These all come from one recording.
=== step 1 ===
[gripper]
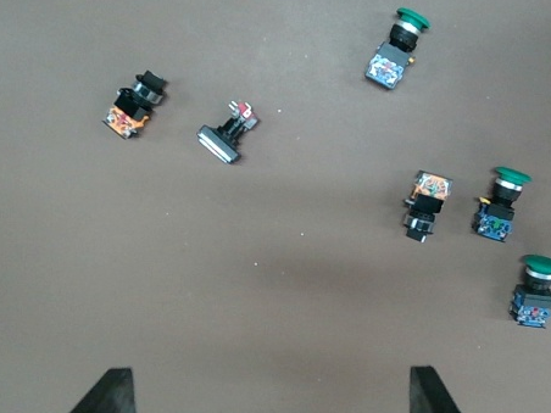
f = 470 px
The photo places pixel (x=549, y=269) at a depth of 20 inches.
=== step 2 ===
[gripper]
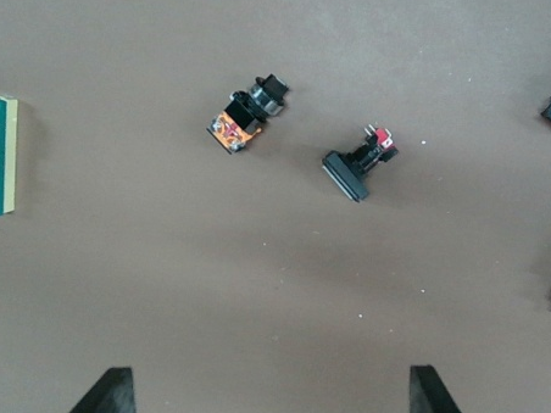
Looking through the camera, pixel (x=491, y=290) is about 17 inches away.
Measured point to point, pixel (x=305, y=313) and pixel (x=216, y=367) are 5 inches apart.
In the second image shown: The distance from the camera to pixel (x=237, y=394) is 21 inches.
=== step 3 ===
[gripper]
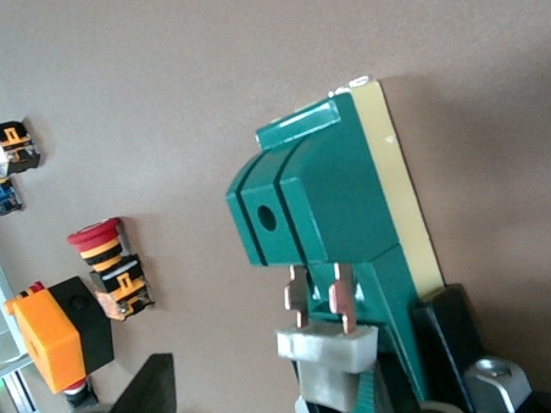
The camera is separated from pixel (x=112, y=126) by 13 inches.
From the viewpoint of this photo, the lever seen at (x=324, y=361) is 6 inches away.
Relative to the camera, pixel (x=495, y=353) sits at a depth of 6 inches.
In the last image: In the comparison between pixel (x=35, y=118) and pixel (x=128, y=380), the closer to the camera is pixel (x=35, y=118).
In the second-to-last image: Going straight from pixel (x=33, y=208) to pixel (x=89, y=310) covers 5 inches.
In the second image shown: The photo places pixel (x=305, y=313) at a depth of 19 inches.
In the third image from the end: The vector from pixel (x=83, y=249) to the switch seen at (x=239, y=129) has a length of 10 inches.
